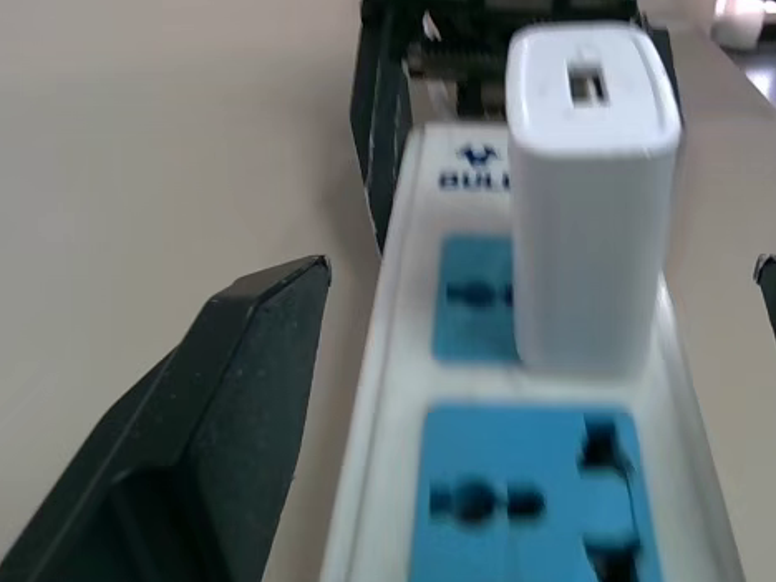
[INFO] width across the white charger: 2.5 cm
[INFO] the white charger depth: 9.7 cm
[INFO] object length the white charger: 6.3 cm
